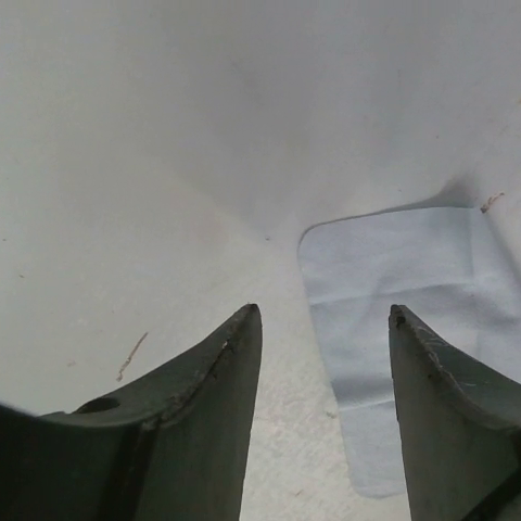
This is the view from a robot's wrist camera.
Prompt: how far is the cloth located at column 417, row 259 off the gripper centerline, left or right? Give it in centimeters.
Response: right: 3.4

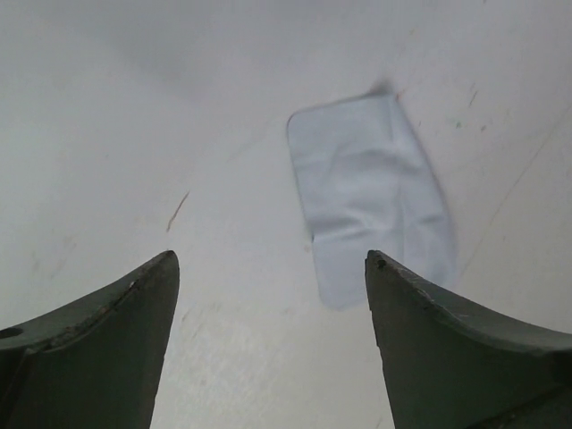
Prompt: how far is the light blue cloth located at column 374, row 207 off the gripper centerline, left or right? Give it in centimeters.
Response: right: 6.5

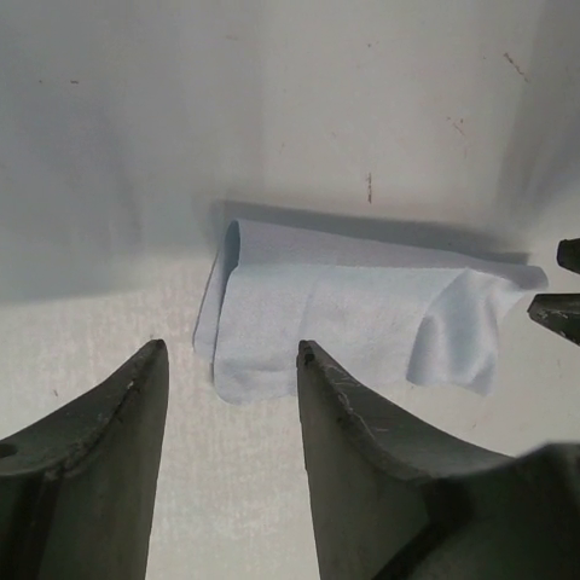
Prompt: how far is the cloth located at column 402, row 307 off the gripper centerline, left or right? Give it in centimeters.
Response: right: 6.8

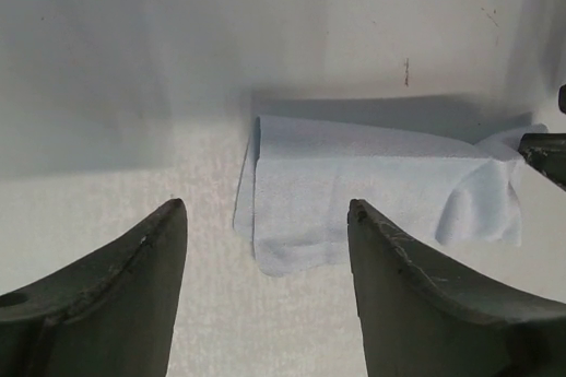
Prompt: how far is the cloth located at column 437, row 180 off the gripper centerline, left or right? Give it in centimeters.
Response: right: 7.4

